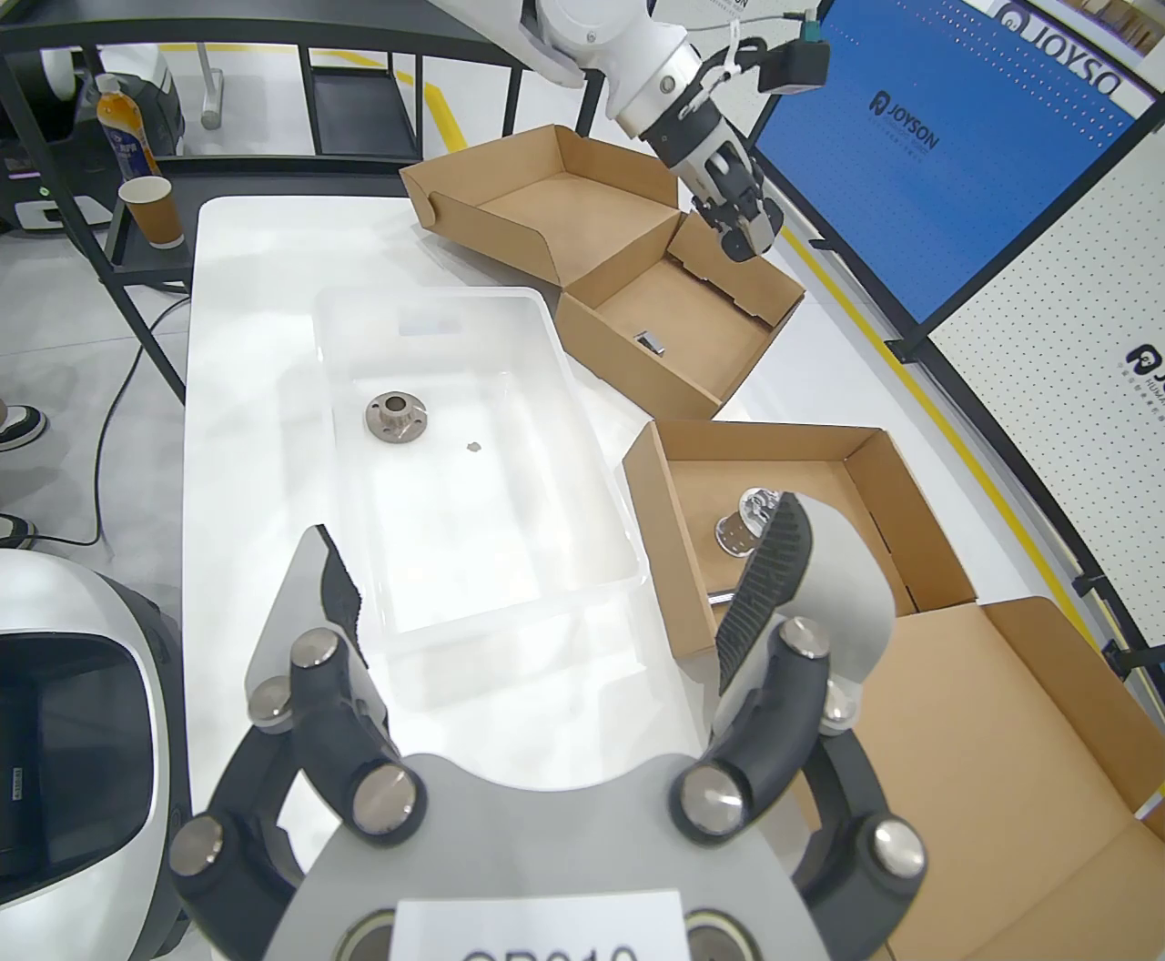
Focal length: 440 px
Seen from the wrist camera, is moving the round flange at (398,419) toward the paper cup a move to the right or to the left?
[a] left
[b] right
a

How does the round flange compare with the bottle in distance from the camera? Select farther or closer.
[a] farther
[b] closer
b

Is the round flange under 3 in wide?
[a] No
[b] Yes
b

When the bottle is moved to the round flange, is the motion up or down in the image?
[a] down
[b] up
a

In the picture, would the bottle be moved right or left to get to the round flange?
[a] left
[b] right
b

can you tell me if the paper cup is down or up from the round flange in the picture?
[a] up
[b] down
a

When the paper cup is moved over to the round flange, does it end up farther from the camera or closer to it?
[a] farther
[b] closer
b

